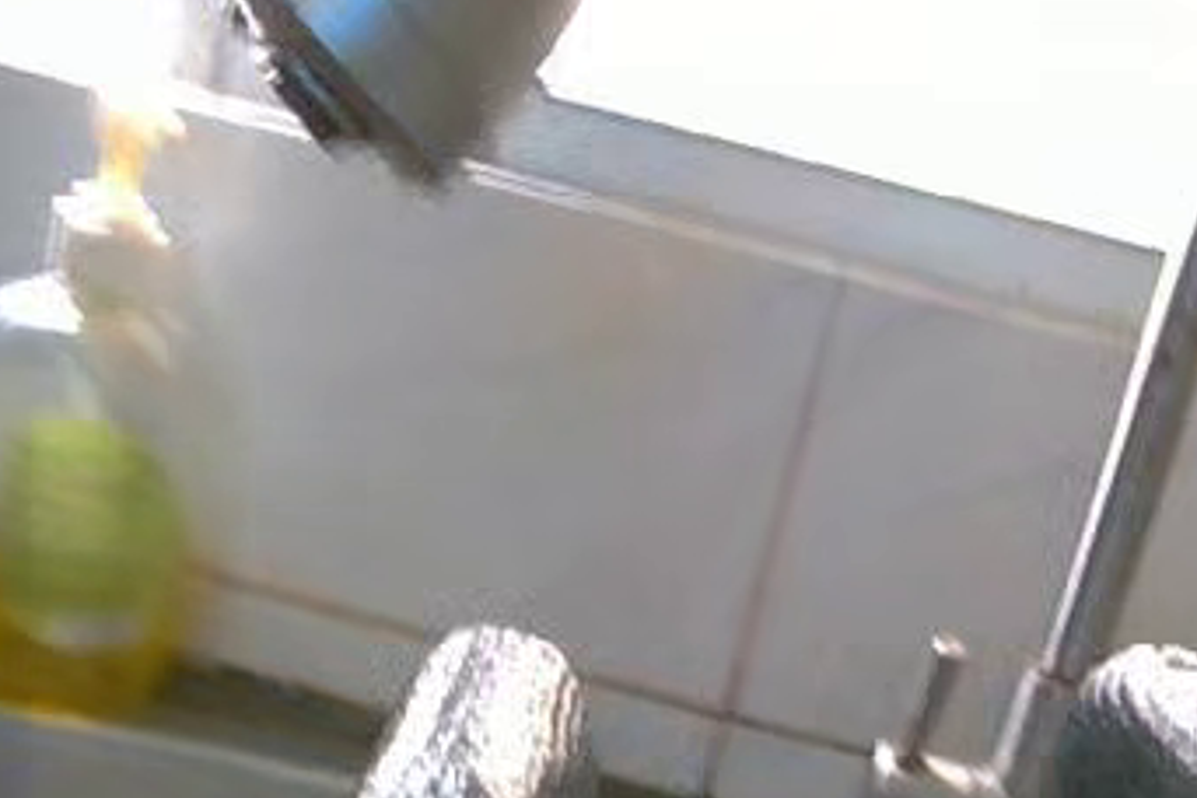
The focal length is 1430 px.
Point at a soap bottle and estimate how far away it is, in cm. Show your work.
Pixel: (61, 551)
Endpoints: (47, 713), (112, 100)
Size in the image = sqrt((112 - 47)^2 + (713 - 100)^2) = 616 px
True size ≈ 18.9 cm
Depth = focal length * true size / size in the image = 1430 * 18.9 / 616 = 43.9 cm
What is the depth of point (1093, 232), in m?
0.531
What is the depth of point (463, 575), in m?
0.497
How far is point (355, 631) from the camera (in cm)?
50.4
